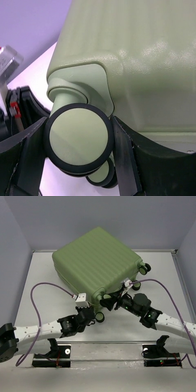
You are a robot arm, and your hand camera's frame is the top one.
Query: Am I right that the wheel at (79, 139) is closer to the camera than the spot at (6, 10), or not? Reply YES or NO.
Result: YES.
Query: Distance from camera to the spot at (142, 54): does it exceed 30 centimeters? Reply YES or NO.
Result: NO.
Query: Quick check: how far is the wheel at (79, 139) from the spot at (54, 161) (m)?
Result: 0.024 meters.
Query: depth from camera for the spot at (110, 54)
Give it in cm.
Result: 13.6 centimeters.
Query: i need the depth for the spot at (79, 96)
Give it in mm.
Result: 149 millimeters.
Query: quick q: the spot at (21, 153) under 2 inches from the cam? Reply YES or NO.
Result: NO.
